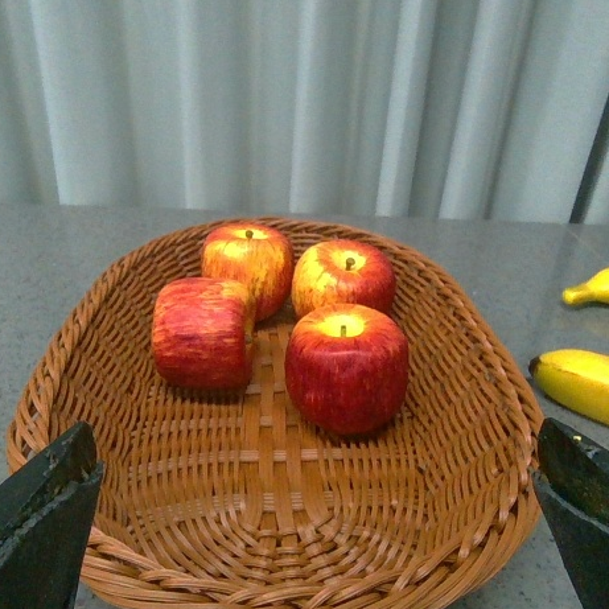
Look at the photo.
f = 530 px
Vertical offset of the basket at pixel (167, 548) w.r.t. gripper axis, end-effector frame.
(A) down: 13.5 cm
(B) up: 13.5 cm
A
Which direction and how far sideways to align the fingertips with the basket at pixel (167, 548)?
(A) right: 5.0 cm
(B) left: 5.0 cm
B
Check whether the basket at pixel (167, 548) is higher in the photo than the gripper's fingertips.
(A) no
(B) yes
A
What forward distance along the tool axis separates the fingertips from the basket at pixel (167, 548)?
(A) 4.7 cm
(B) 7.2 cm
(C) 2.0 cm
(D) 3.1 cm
B
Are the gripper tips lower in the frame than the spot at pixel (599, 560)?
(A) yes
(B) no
B
